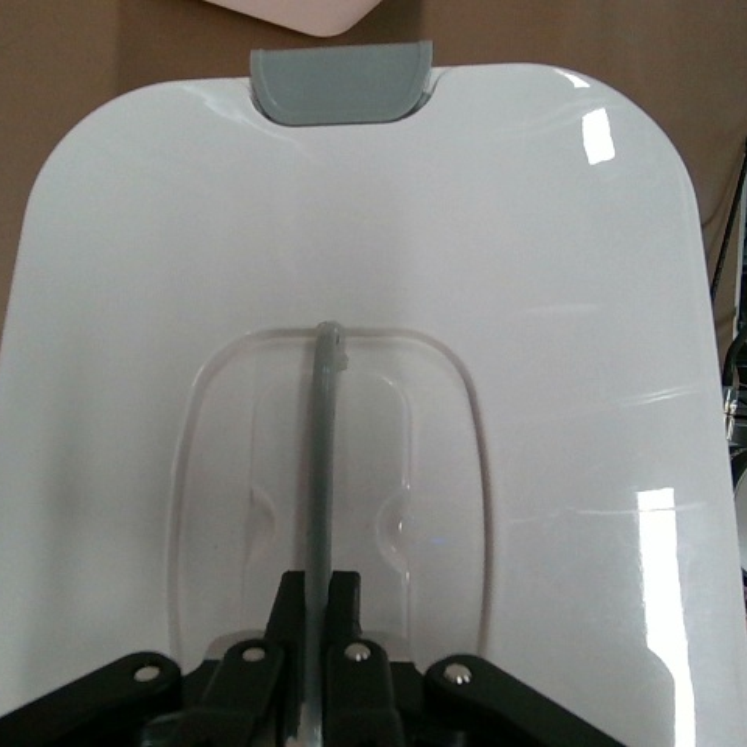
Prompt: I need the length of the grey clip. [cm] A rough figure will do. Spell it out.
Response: six centimetres

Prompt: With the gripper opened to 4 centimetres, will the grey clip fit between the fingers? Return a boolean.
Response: true

